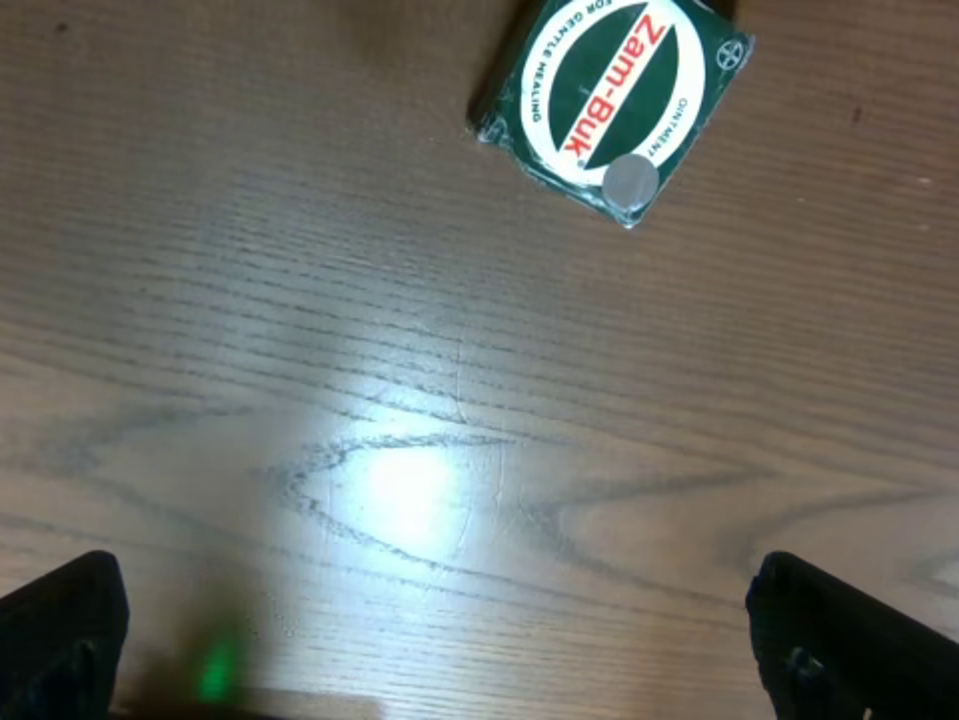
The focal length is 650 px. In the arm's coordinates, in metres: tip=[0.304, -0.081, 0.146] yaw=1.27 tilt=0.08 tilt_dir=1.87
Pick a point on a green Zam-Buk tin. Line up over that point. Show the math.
Green Zam-Buk tin: at (624, 67)
Going straight down, the gripper lands at: (404, 280)
Offset right in the picture ≈ 0.063 m
Offset up in the picture ≈ 0.073 m
Picture right, in the arm's axes = (cos(yaw), sin(yaw)) = (cos(1.27), sin(1.27)) = (0.296, 0.955)
Picture up, in the arm's axes = (-sin(yaw), cos(yaw)) = (-0.955, 0.296)
Move = offset right · picture right + offset up · picture up = 0.063 · (0.296, 0.955) + 0.073 · (-0.955, 0.296) = (-0.051, 0.082) m
Goal = tip + move = (0.304, -0.081) + (-0.051, 0.082) = (0.253, 0.001) m
Distance to move = √((-0.051)² + 0.082²) = 0.097 m
Already lined up (within 0.02 m)? 0.097 ≥ 0.02, so no
